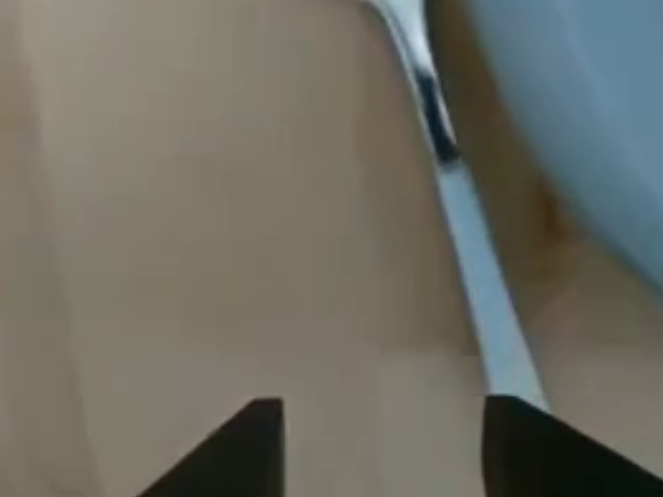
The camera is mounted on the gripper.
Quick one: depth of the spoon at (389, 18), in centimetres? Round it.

11 cm

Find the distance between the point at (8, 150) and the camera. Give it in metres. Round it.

0.12 m

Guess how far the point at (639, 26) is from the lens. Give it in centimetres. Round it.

11 cm

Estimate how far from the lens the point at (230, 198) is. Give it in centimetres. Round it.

12 cm

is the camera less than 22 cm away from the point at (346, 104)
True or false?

True

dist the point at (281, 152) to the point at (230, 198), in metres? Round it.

0.01 m

